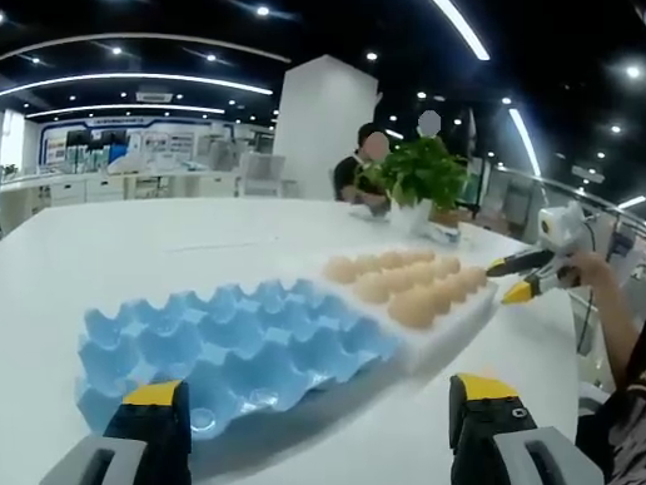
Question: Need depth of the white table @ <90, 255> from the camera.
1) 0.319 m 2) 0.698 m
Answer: 1)

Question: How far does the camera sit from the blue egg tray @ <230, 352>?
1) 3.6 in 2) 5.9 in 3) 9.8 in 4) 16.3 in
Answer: 2)

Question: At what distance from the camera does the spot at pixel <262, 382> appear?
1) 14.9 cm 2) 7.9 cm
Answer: 1)

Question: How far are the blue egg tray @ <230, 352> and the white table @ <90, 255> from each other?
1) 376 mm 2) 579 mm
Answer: 1)

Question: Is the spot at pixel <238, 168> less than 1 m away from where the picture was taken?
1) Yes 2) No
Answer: 2)

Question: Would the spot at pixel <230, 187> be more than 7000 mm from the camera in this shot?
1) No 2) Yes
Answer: 1)

